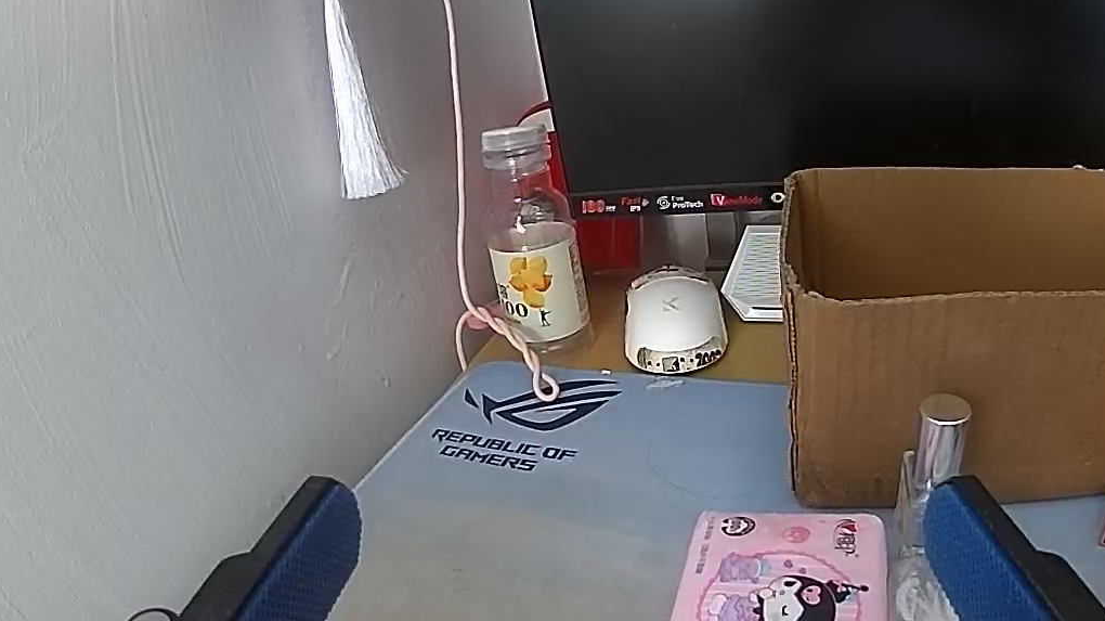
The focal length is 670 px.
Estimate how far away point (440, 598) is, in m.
0.254
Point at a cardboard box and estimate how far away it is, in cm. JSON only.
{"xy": [1082, 307], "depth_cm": 19.7}
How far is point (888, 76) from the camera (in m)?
0.327
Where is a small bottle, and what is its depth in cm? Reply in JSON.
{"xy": [529, 229], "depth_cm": 40.5}
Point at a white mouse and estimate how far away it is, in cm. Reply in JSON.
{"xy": [673, 331], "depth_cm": 40.0}
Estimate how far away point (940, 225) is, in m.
0.350
